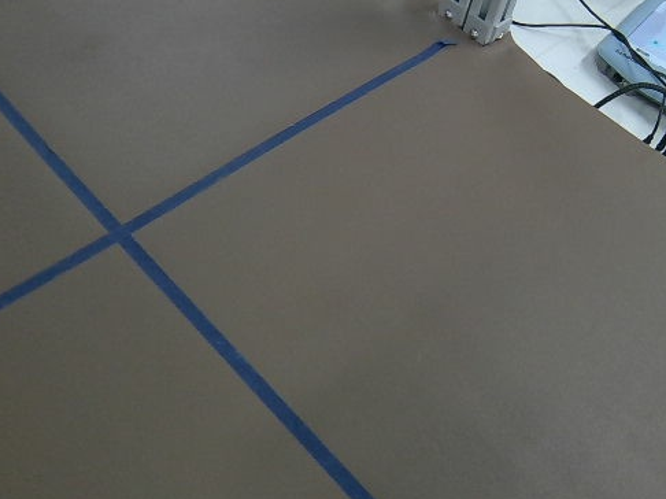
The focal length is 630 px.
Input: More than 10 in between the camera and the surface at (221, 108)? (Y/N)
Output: Y
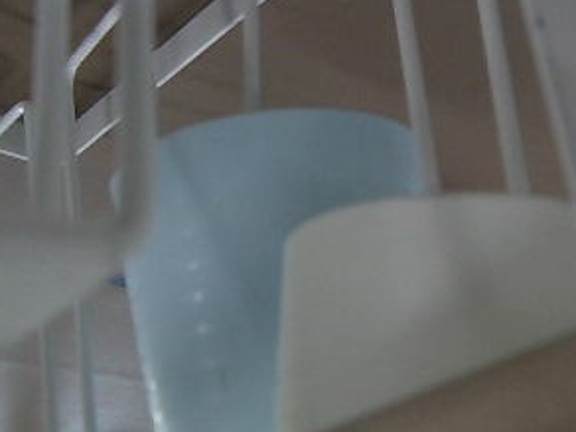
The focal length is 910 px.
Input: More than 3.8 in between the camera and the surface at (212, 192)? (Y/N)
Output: Y
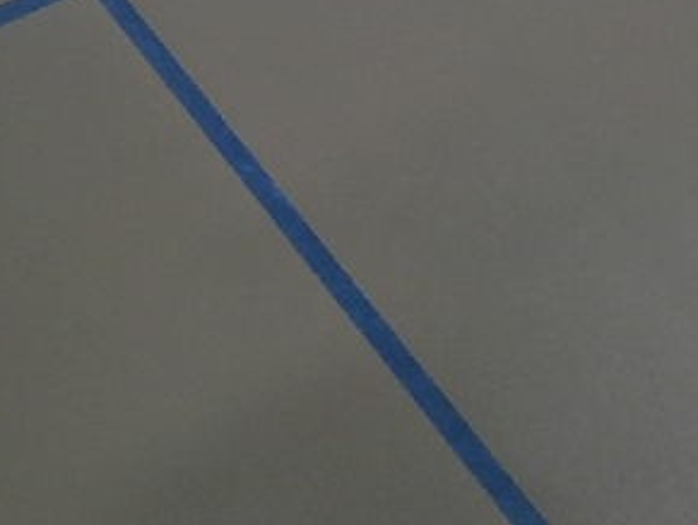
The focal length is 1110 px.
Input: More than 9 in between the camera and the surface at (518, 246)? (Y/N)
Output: Y
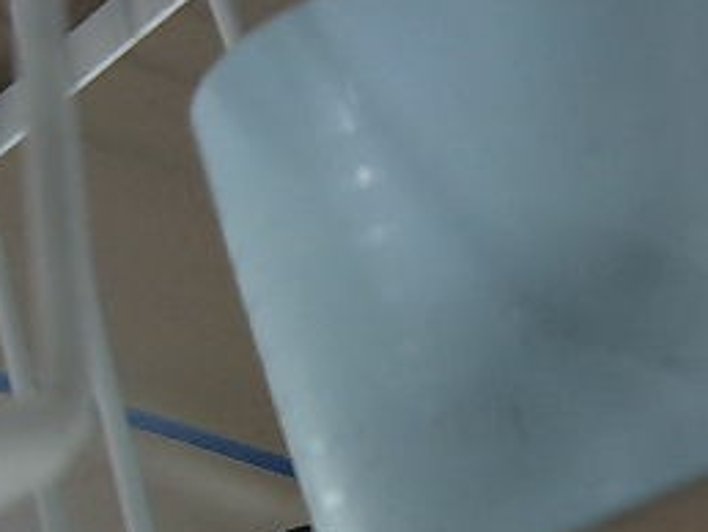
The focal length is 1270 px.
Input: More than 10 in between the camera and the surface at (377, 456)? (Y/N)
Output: N
